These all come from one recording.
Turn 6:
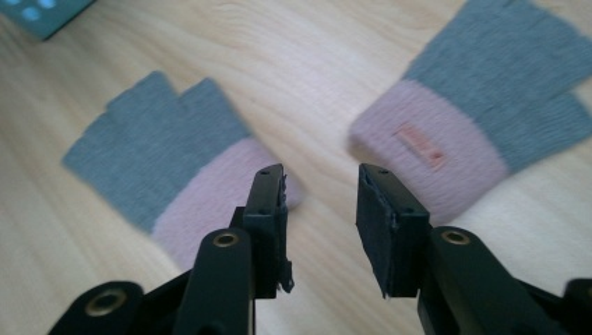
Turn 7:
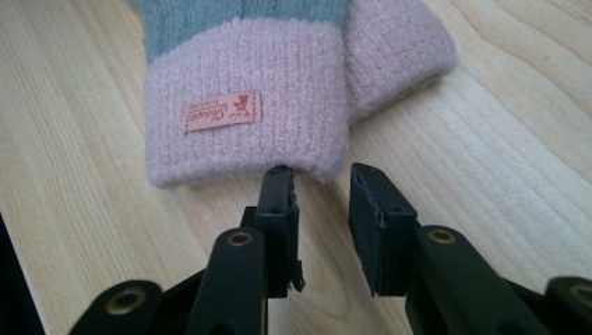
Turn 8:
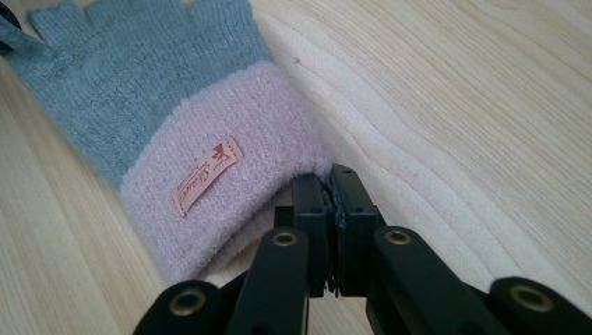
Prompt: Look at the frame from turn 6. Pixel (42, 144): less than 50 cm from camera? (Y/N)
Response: Y

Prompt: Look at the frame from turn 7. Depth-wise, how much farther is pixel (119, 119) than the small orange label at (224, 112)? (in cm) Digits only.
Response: 3.5

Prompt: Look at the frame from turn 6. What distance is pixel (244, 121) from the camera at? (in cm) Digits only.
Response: 21.0

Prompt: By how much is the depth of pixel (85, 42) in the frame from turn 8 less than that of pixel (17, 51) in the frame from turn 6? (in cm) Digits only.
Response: 9.1

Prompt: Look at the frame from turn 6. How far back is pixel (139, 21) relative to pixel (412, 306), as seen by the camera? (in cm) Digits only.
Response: 8.8

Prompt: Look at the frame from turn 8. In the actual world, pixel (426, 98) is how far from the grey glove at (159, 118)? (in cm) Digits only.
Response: 14.0

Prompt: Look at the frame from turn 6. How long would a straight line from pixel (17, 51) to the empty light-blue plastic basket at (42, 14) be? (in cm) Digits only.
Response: 4.4

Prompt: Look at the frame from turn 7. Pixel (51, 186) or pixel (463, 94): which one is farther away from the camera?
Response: pixel (51, 186)

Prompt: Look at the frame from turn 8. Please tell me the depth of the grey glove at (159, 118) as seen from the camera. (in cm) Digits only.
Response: 15.2

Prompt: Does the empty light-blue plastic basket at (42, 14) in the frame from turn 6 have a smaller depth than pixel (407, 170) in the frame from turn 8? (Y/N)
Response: N

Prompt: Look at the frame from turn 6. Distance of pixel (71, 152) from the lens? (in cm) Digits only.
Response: 21.7

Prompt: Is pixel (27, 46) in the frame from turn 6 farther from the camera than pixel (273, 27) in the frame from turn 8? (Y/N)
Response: Y

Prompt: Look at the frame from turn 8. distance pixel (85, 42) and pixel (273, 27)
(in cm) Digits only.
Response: 10.5

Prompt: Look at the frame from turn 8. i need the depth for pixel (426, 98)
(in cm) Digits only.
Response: 16.4

